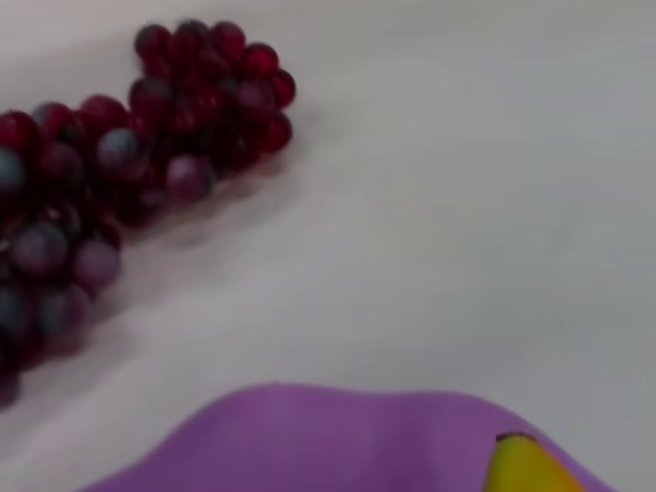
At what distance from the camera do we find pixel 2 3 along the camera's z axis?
430 millimetres

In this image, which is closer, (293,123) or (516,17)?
(293,123)

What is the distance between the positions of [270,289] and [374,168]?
0.084 meters

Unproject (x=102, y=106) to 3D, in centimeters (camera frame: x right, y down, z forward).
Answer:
(-8.8, -5.4, 33.7)

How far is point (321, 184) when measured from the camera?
37.9 centimetres

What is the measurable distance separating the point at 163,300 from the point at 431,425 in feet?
0.412

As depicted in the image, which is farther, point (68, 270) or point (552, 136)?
point (552, 136)

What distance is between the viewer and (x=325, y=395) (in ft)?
0.837

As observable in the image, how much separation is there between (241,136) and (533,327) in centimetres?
14.5

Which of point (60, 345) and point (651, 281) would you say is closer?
point (60, 345)

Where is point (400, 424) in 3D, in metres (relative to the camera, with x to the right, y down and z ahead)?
(0.023, 0.056, 0.260)

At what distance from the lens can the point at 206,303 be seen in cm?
33.4

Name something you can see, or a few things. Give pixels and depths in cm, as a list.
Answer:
- plate (270,491): 25.8 cm

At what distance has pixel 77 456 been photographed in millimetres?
291

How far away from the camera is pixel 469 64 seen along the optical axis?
44.0cm

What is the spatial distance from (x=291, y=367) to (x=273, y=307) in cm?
2.8

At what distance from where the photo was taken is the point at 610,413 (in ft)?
1.047

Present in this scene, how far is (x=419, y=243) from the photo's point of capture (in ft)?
1.189
